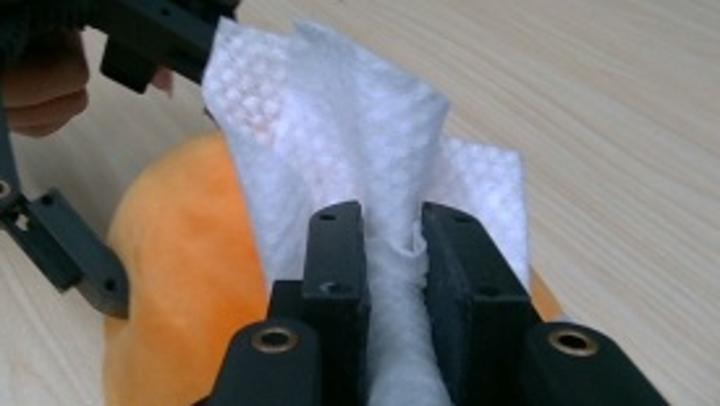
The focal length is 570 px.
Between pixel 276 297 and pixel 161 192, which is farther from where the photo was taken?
pixel 161 192

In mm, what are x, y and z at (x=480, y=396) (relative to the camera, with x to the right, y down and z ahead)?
(16, 26, 76)

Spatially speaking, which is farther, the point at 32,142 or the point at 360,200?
the point at 32,142

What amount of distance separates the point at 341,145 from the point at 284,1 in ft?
0.994

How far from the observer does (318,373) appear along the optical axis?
0.063m

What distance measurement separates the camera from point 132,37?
7.08 inches

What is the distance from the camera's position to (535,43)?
378mm

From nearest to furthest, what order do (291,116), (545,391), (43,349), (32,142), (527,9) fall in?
(545,391), (291,116), (43,349), (32,142), (527,9)

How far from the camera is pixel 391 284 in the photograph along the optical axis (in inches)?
3.79

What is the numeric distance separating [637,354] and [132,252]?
200 mm

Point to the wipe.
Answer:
(367, 192)

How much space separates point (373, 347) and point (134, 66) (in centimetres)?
15.8

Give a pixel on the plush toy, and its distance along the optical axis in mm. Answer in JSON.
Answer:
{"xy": [176, 273], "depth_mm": 112}

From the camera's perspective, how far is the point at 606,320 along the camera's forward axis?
0.241m

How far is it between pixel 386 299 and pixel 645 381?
4.1cm

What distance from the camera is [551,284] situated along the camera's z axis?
0.252 m

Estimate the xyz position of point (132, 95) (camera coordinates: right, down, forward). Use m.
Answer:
(-0.132, -0.062, 0.324)

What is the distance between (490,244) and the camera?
89mm

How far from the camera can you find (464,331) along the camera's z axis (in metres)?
0.075
